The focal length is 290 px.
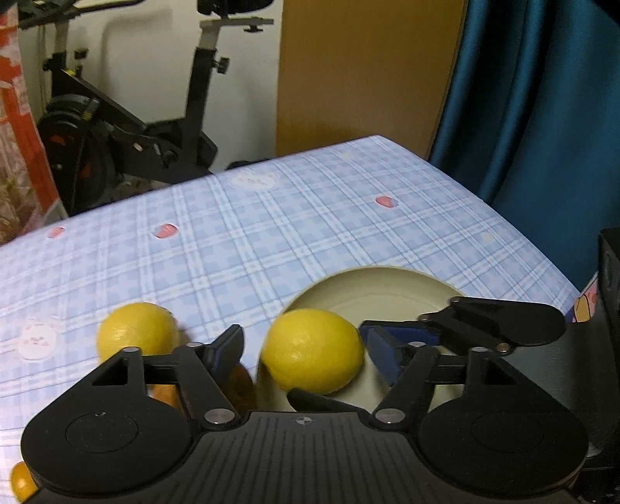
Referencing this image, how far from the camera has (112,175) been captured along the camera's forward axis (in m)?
0.87

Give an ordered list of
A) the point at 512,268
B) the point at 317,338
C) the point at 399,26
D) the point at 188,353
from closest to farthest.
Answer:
the point at 188,353 → the point at 317,338 → the point at 512,268 → the point at 399,26

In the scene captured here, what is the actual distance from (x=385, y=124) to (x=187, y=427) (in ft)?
1.83

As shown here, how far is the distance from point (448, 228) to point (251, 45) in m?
0.97

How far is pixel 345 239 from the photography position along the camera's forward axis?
11.79 inches

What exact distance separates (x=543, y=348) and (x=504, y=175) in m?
0.45

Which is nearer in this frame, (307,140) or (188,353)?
(188,353)

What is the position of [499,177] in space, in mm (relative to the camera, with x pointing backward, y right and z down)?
(-431, 356, -155)

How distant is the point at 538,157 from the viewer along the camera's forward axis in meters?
0.32

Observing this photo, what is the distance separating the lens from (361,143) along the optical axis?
0.48m

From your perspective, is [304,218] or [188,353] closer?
[188,353]

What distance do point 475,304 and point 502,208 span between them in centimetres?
37.7

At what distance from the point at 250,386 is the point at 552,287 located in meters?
0.38

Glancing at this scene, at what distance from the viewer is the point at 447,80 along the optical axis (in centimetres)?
41.1

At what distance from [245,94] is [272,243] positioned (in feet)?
3.11

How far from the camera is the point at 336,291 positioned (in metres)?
0.23

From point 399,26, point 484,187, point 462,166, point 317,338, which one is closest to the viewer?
point 317,338

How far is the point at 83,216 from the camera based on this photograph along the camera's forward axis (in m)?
0.30

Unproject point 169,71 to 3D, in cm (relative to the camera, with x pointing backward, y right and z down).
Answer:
(-85.4, -52.3, -73.3)

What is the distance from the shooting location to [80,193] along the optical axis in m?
0.89

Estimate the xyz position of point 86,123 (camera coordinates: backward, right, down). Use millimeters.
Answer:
(-670, -718, -454)

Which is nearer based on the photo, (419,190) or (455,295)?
(455,295)

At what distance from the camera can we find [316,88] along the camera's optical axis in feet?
1.46
